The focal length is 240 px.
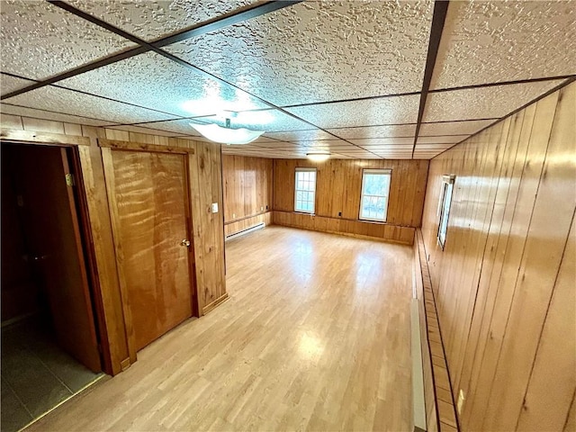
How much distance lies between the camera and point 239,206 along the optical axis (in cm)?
646

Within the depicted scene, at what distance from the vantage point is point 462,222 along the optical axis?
1914 millimetres

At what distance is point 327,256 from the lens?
5188 mm

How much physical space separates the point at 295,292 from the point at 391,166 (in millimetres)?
4140

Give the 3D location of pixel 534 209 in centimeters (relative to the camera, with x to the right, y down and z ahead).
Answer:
(88, -2, 86)

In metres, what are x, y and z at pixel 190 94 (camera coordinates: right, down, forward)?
(-0.40, -0.50, 0.99)

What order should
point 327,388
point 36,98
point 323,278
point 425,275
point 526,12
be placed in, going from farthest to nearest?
point 323,278 → point 425,275 → point 327,388 → point 36,98 → point 526,12

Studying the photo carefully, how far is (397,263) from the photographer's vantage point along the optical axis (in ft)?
16.1

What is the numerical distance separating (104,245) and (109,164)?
0.67 metres

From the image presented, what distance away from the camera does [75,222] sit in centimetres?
188

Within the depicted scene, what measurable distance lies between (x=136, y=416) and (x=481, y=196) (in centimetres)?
289

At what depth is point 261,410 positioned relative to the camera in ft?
6.23

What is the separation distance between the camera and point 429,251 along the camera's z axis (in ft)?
12.1

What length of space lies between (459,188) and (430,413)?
1.79 meters

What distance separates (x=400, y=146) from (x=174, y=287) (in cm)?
311

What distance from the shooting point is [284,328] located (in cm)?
288

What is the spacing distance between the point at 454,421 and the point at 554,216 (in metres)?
1.23

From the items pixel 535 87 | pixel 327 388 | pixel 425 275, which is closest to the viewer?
pixel 535 87

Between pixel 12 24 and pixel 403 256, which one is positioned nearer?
pixel 12 24

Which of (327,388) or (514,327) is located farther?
(327,388)

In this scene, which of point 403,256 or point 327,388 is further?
point 403,256

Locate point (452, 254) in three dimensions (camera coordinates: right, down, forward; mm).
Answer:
(1427, 332, 2096)

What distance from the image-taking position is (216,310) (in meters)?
3.21
